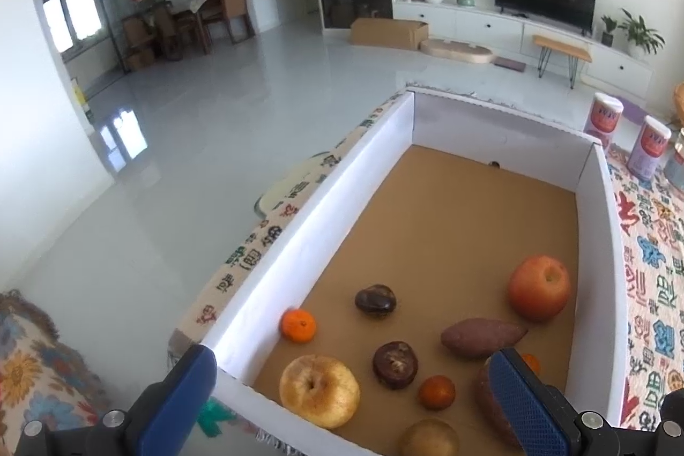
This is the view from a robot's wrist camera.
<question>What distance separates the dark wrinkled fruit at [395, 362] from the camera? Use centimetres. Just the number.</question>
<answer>28.5</answer>
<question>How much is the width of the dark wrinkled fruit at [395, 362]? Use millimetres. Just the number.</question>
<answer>41</answer>
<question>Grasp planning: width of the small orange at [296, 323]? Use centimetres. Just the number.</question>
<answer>3.6</answer>
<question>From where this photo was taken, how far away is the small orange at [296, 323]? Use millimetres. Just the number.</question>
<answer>318</answer>
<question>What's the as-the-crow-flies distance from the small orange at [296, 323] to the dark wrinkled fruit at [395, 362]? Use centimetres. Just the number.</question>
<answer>10.3</answer>
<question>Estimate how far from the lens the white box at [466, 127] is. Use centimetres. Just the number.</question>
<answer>46.8</answer>
